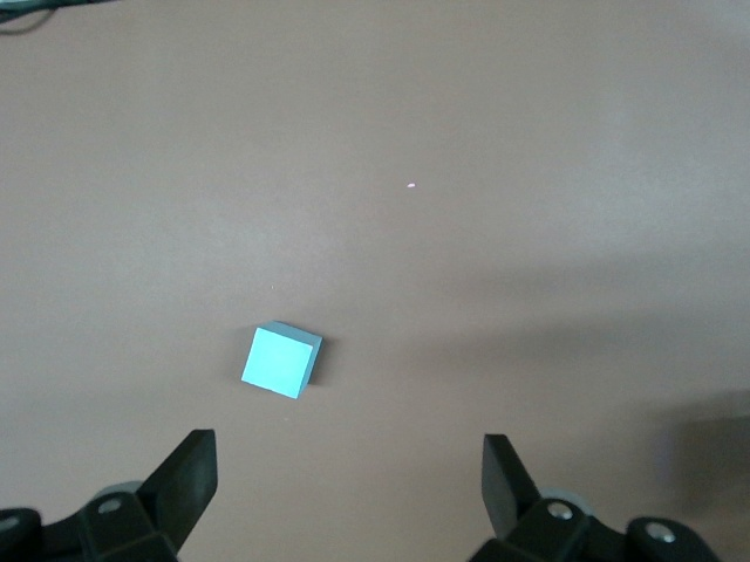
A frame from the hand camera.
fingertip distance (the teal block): 12.6 in
